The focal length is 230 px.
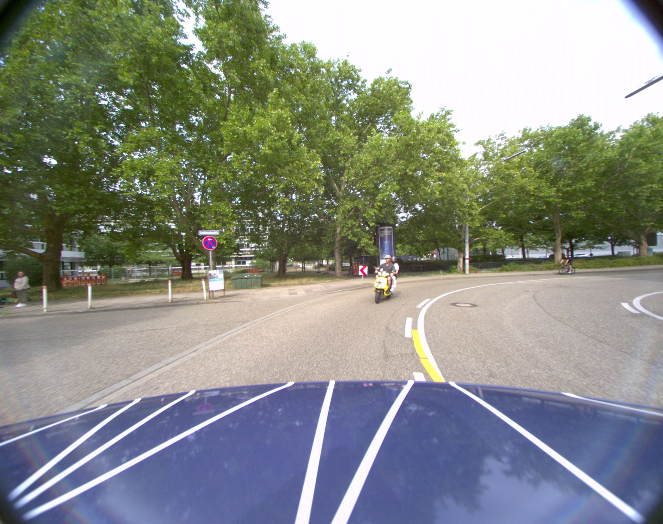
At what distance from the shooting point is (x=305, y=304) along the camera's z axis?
8968 mm

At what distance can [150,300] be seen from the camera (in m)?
11.5

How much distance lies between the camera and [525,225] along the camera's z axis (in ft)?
97.6

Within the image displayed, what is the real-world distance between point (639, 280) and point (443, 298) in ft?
46.4

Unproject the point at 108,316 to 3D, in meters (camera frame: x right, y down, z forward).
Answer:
(-8.03, 1.85, 8.33)

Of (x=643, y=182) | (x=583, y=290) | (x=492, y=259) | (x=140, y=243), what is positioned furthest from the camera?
(x=492, y=259)

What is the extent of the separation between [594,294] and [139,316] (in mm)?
17369

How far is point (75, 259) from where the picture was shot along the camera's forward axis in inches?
1397

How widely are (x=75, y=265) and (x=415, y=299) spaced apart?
49909mm

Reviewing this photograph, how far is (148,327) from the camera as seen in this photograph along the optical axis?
6.42 meters

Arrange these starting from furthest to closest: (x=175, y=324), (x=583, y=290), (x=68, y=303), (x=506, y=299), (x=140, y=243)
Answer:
(x=140, y=243)
(x=68, y=303)
(x=583, y=290)
(x=506, y=299)
(x=175, y=324)

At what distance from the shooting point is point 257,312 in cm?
777

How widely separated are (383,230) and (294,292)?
351 inches

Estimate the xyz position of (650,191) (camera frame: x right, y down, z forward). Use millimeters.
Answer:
(29672, -6852, 21778)

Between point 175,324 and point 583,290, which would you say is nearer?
point 175,324

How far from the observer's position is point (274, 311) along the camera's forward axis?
7.81 meters

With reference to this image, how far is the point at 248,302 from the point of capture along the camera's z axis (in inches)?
394

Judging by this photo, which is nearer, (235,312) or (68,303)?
(235,312)

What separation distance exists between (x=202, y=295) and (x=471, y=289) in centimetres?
1401

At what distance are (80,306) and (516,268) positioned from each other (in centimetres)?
3143

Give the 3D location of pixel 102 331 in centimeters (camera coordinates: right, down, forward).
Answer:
(-611, 179, 619)

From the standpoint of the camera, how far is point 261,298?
1070 cm
